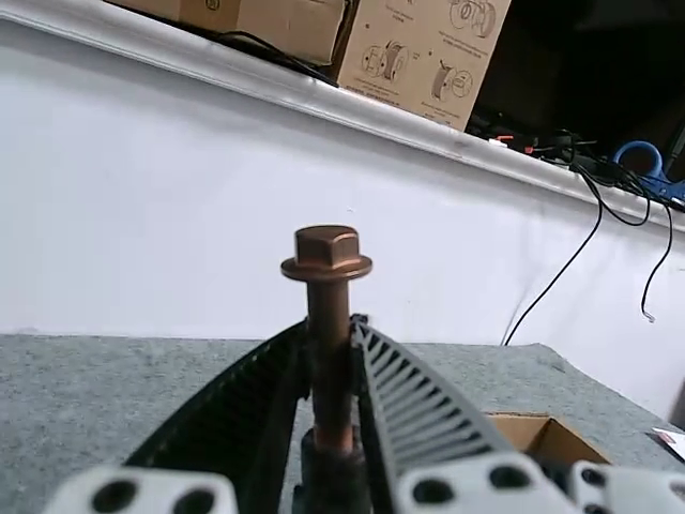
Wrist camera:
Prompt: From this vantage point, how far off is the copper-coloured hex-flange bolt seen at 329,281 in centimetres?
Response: Roughly 11 centimetres.

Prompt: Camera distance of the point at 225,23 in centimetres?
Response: Roughly 35 centimetres.

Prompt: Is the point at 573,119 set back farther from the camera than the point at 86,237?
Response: Yes.

